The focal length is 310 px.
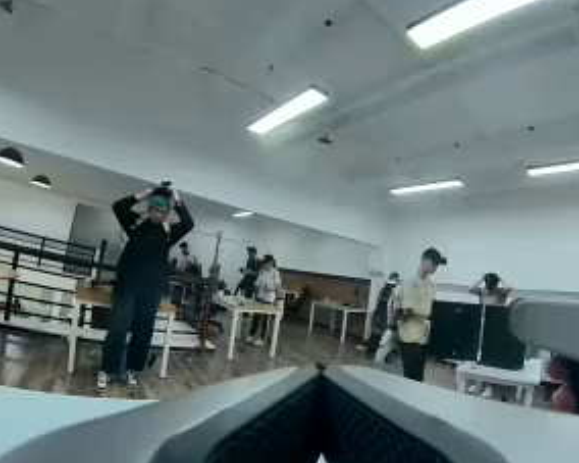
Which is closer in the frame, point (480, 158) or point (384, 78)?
point (384, 78)

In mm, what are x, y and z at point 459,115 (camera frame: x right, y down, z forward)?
(2063, -1425, 3269)

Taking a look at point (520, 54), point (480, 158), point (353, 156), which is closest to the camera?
point (520, 54)

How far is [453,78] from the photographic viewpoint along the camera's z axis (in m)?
2.729

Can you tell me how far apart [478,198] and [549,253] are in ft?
5.128

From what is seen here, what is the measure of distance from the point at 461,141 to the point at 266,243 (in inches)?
192.83

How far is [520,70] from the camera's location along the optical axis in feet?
7.598

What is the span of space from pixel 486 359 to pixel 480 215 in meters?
3.527

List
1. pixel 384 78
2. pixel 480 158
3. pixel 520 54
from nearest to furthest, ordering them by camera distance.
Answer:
pixel 520 54 < pixel 384 78 < pixel 480 158

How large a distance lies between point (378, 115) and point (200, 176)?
8.472 feet

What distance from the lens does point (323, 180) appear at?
5.523m

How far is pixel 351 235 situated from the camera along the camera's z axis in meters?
5.898

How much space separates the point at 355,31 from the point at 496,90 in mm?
1651

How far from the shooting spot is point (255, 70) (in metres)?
3.497

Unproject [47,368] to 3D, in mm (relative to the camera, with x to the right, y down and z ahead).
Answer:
(-2214, 1247, 2342)

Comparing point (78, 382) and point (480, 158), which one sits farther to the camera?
point (480, 158)

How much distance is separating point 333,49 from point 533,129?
8.668ft

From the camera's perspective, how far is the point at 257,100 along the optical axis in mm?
4080

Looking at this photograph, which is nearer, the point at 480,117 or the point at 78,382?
the point at 78,382

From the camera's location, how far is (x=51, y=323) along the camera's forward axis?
3348 millimetres

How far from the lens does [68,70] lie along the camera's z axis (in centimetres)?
319.4

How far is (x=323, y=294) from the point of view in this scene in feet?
23.360

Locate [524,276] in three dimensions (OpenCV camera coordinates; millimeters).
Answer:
(3634, 737, 3981)
